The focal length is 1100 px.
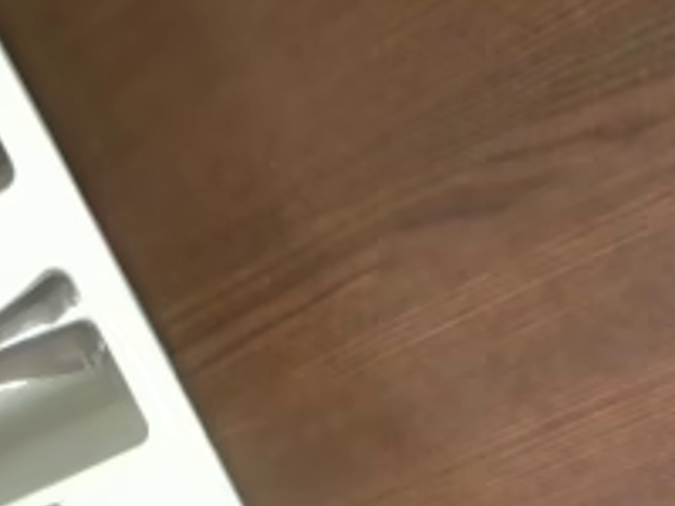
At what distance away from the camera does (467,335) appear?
0.398 metres

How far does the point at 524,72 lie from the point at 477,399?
11.5 centimetres

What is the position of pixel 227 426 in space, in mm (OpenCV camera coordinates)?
(-44, 66, 432)

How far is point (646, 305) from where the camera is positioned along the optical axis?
0.380m

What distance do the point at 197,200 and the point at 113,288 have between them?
57mm

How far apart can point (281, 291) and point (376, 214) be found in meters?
0.047

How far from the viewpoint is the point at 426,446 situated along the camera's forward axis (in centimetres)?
41.2

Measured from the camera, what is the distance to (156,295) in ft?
1.399

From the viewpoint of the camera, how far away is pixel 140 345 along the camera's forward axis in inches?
14.79

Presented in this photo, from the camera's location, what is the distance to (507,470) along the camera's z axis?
15.97 inches

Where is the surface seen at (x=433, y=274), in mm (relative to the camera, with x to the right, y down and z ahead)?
(32, 7, 396)

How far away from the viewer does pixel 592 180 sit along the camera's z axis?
0.374m

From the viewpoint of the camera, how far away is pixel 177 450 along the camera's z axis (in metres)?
0.381

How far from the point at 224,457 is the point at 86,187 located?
0.386 ft

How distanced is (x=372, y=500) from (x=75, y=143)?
0.573 ft

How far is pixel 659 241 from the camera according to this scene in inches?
14.68

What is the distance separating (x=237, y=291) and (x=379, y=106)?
0.090 m

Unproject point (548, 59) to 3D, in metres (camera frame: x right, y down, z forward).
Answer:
(0.067, -0.064, 0.367)
